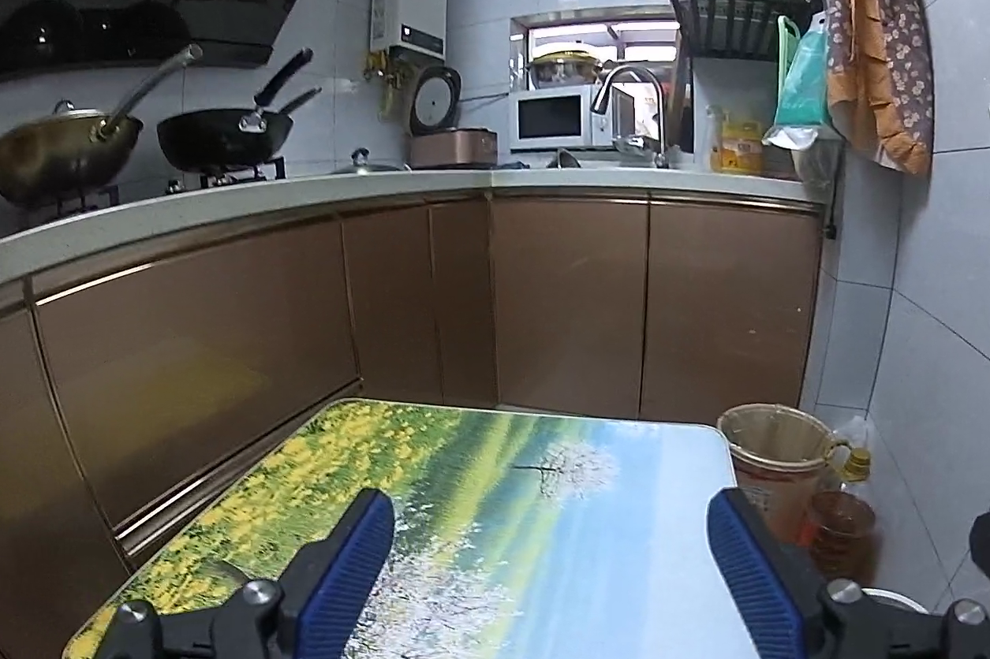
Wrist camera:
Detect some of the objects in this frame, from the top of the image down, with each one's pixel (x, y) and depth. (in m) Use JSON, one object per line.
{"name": "green plastic bag", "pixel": [802, 108], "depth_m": 0.796}
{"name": "white microwave", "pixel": [547, 119], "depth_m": 1.680}
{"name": "black frying pan", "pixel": [229, 139], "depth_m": 0.701}
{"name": "brown plastic bucket", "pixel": [780, 454], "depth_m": 1.059}

